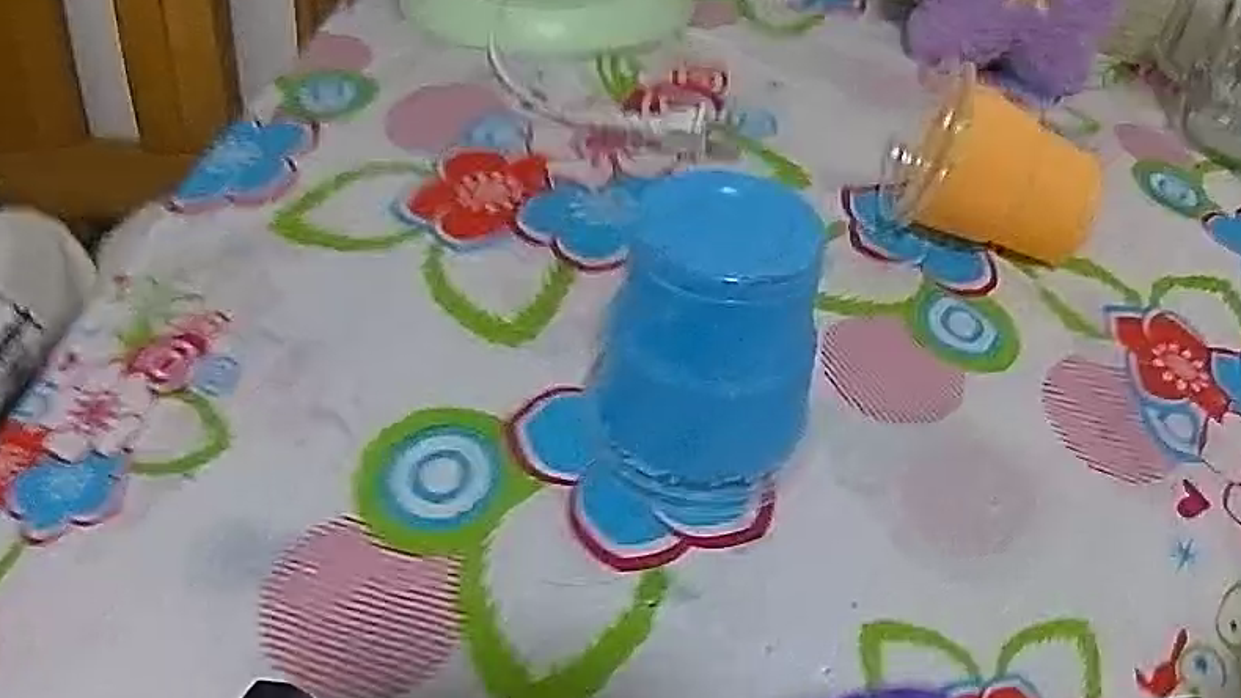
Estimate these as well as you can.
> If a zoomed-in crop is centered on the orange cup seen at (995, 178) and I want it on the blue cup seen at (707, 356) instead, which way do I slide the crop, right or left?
left
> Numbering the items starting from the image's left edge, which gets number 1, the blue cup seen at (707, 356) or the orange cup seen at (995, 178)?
the blue cup
